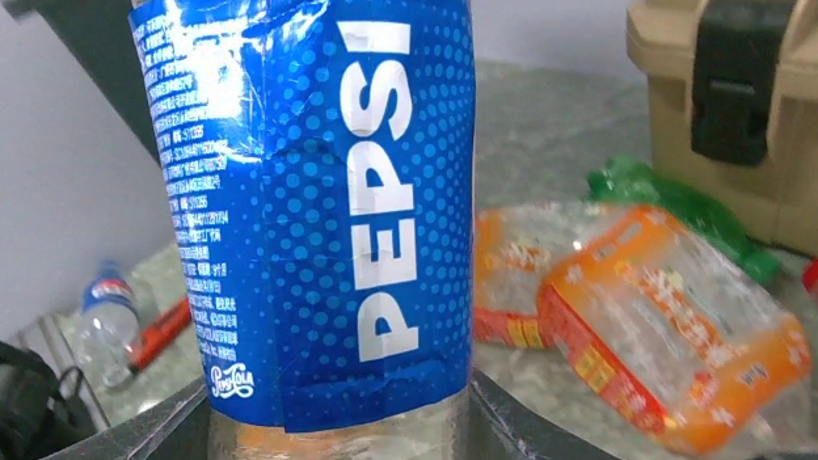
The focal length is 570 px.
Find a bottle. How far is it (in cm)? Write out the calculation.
Location: (108, 311)
Opposite edges: (84, 324), (139, 324)
Apparent span = 139 − 84 = 55 px
Physical span ≈ 5.4 cm
Distance from the camera = focal length × physical span ÷ apparent span = 570 × 5.4 ÷ 55 = 56.0 cm
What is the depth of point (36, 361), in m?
0.464
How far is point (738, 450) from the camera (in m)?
0.330
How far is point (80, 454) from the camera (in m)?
0.088
